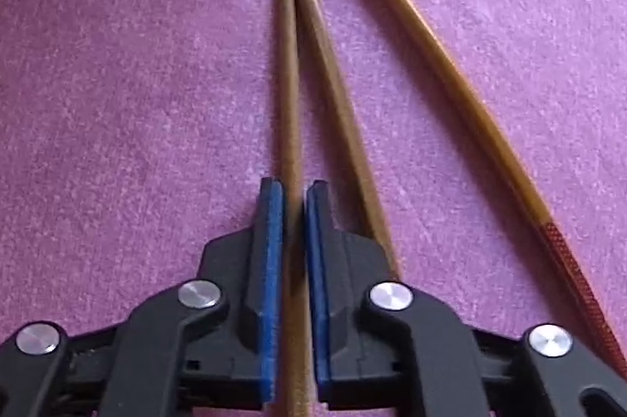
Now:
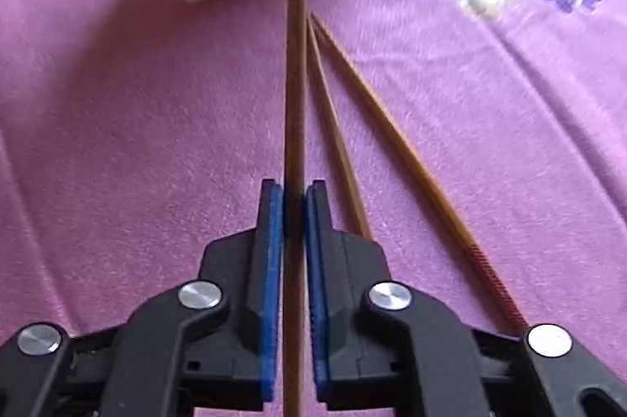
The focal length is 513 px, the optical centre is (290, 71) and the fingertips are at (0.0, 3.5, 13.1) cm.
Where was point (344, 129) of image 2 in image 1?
[332, 26]
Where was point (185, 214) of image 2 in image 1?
[62, 186]
